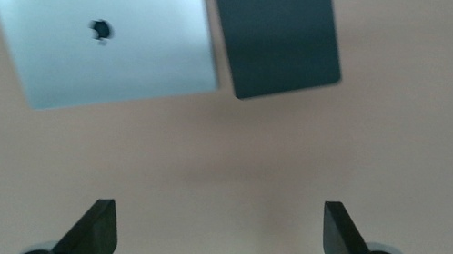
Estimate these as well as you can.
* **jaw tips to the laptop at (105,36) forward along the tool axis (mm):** 355
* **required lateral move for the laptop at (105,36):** left
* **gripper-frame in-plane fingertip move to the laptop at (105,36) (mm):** left: 191; up: 89
